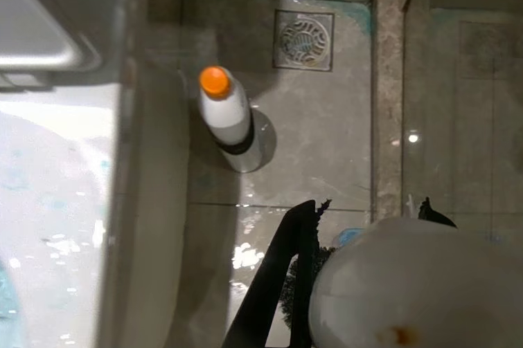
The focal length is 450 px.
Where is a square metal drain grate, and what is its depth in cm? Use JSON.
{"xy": [303, 38], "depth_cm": 75.9}
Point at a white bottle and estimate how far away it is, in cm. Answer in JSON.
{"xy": [228, 119], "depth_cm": 51.6}
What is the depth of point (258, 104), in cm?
74.8
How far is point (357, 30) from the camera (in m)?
0.766
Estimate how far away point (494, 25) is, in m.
0.770
